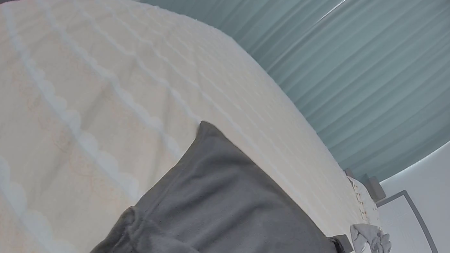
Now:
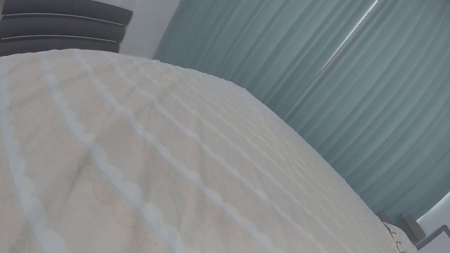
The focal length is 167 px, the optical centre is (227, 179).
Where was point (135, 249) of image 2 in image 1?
[168, 106]
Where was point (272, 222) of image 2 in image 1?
[243, 122]
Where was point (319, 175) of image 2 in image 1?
[288, 116]
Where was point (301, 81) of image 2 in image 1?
[288, 37]
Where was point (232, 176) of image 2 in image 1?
[218, 91]
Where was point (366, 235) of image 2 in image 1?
[323, 169]
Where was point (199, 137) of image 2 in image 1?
[196, 66]
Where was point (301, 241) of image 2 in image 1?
[262, 139]
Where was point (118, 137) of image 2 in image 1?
[147, 57]
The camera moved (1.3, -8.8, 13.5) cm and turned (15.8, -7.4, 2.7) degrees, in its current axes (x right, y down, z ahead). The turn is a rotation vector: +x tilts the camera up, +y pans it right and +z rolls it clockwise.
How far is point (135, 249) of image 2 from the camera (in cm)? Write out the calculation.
Same point in image 1: (168, 106)
Lens distortion: too large to triangulate
Depth by eye ≈ 11.1 cm
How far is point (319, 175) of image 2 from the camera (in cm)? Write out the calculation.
Same point in image 1: (288, 116)
Lens distortion: too large to triangulate
Depth by eye ≈ 57.9 cm
